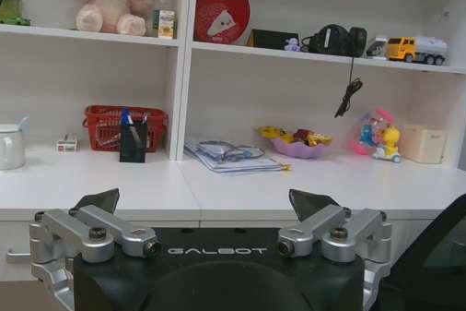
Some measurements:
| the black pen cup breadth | 0.070 m |
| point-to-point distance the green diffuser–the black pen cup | 0.574 m |
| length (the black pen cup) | 0.116 m |
